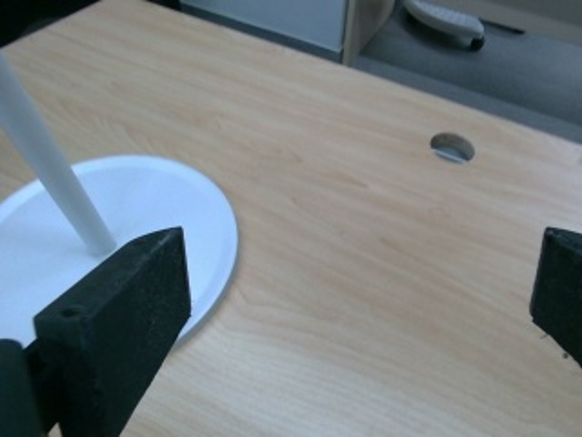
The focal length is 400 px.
viewer distance to the spot at pixel (544,126): 137.8 cm
depth diff the spot at pixel (501,97) - the spot at pixel (202,37): 93.0 cm
distance from camera to the spot at pixel (442,314): 30.1 cm
depth reading for the spot at pixel (184,33): 55.7 cm
distance the spot at pixel (442,314) to the spot at pixel (202,37): 47.6 cm
distance camera to the spot at pixel (80,217): 28.8 cm
